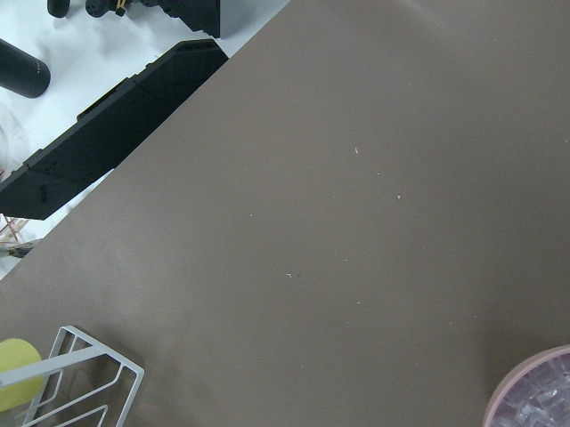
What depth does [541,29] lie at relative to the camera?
439 millimetres

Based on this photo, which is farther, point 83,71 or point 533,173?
point 83,71

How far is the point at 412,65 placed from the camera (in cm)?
47.0

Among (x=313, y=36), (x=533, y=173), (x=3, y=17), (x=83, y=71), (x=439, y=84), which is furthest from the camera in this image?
(x=3, y=17)

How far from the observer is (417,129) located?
0.46m

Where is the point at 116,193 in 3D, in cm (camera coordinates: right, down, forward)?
(-22.7, -3.0, 55.7)

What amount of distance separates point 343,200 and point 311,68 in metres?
0.17

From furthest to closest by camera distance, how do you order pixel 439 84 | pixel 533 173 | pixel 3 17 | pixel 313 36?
pixel 3 17 → pixel 313 36 → pixel 439 84 → pixel 533 173

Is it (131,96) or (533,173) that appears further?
(131,96)

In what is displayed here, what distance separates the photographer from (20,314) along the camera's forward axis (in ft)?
1.90

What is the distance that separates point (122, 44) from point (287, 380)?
596 millimetres

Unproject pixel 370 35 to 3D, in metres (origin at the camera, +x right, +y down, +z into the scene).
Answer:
(0.099, -0.213, 0.487)

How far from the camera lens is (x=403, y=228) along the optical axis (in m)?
0.46

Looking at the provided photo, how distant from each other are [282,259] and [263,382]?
0.14 metres

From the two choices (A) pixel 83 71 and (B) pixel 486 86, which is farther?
(A) pixel 83 71

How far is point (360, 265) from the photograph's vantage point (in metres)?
0.47

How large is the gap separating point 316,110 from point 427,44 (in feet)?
0.47

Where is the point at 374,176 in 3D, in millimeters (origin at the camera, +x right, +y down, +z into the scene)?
(101, -45, 470)

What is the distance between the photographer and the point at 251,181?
50.8 cm

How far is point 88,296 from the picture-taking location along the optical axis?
553 mm

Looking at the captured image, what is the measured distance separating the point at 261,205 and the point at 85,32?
1.621 ft

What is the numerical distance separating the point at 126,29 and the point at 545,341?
74.5 centimetres

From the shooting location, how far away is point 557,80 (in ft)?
1.41
